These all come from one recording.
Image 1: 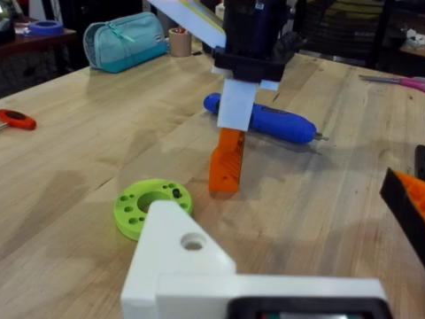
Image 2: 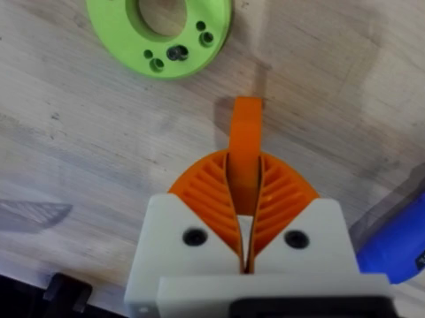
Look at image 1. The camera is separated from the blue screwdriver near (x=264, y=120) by 50.7 centimeters.
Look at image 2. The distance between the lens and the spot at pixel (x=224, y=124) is 25.2 centimeters.
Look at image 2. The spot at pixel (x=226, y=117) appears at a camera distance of 24.8 centimeters.
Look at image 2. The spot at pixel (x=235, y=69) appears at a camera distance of 22.7 centimeters.
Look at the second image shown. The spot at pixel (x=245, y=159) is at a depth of 19.3 centimeters.
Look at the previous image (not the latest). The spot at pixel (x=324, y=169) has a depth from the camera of 47.8 centimeters.
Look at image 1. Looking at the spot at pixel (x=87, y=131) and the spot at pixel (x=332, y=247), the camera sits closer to the spot at pixel (x=332, y=247).
